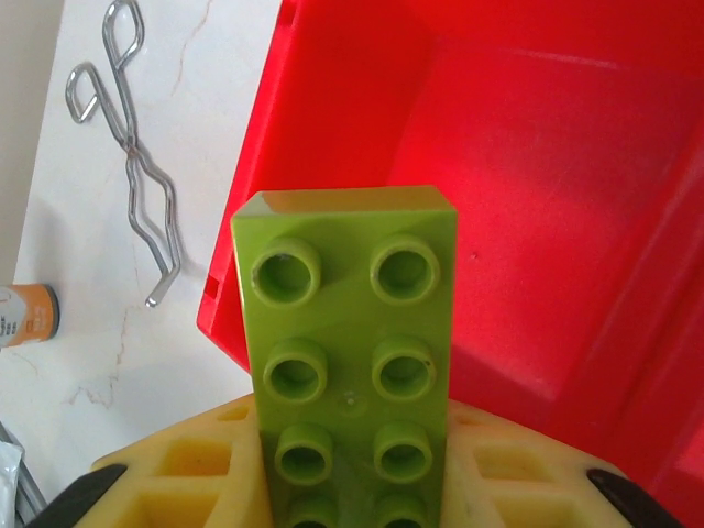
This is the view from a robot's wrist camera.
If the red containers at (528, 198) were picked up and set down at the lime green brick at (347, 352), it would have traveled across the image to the left.
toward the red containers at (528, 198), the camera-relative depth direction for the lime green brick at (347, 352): farther
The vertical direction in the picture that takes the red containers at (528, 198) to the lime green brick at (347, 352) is down.
